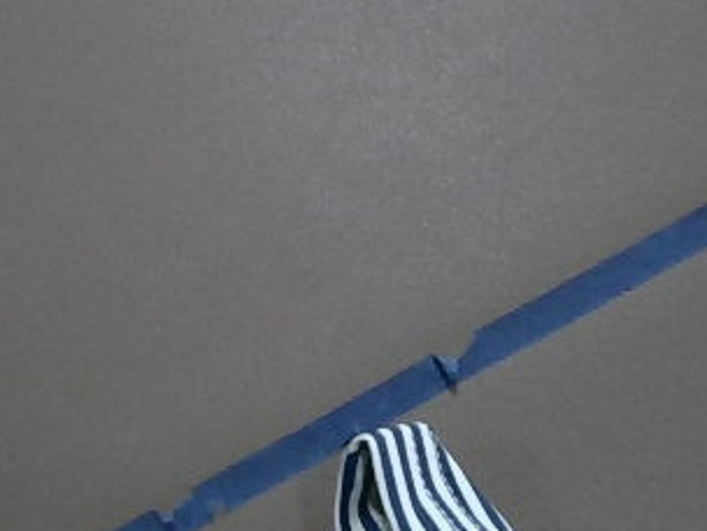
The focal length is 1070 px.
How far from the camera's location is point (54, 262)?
290 millimetres

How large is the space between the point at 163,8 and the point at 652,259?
0.16 metres

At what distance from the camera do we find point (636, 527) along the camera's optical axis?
0.806ft

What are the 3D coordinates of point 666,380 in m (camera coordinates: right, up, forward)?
(0.076, -0.028, 0.260)

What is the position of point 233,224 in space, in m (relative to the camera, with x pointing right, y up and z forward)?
(-0.032, 0.011, 0.290)

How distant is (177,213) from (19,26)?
82mm

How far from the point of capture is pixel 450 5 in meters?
0.31

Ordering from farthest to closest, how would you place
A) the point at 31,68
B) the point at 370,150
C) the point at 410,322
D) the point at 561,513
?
the point at 31,68
the point at 370,150
the point at 410,322
the point at 561,513

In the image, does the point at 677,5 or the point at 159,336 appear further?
the point at 677,5

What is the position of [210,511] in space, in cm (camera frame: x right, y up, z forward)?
(-3.5, -6.0, 25.7)

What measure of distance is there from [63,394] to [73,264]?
0.04m

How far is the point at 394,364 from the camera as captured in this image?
0.27 metres

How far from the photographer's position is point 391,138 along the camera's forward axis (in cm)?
29.6

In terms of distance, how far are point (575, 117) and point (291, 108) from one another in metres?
0.08

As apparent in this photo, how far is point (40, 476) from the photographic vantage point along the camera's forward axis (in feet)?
0.87

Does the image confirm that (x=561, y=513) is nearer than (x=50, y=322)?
Yes

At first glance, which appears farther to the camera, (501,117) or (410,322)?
(501,117)

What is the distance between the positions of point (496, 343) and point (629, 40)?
0.314 ft

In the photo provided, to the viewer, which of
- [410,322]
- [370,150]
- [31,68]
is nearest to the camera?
[410,322]

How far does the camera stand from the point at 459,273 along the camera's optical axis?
0.28 meters

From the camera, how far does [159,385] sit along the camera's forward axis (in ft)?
0.89

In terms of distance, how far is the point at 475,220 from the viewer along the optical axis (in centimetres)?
28.3

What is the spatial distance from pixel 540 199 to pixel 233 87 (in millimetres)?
92
